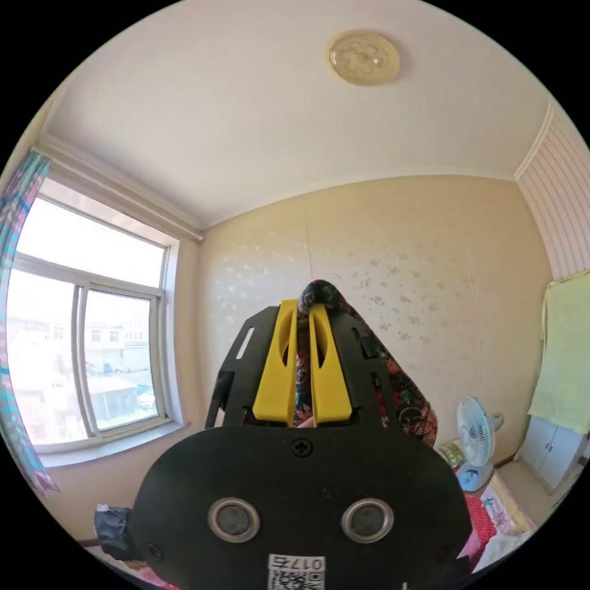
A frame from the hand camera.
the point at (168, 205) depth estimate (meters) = 1.6
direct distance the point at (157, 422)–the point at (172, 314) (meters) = 1.1
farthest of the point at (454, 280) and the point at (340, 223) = point at (340, 223)
